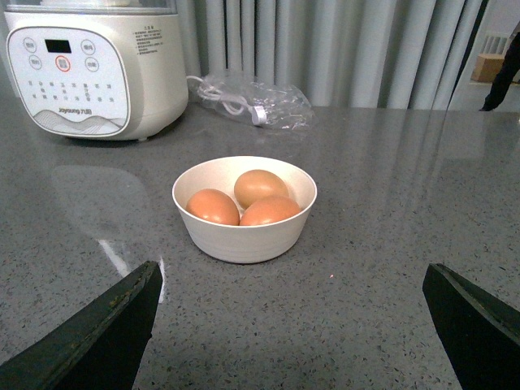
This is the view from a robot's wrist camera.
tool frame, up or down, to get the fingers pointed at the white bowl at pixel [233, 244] down
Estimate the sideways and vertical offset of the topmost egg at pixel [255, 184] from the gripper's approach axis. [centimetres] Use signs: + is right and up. (-1, -6)
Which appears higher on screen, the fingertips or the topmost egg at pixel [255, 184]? the topmost egg at pixel [255, 184]
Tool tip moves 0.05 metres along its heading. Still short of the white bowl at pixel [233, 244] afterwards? yes
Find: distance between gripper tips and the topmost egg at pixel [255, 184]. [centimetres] 19
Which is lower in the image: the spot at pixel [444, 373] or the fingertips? the spot at pixel [444, 373]
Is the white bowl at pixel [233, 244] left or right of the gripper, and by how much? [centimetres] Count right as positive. -3
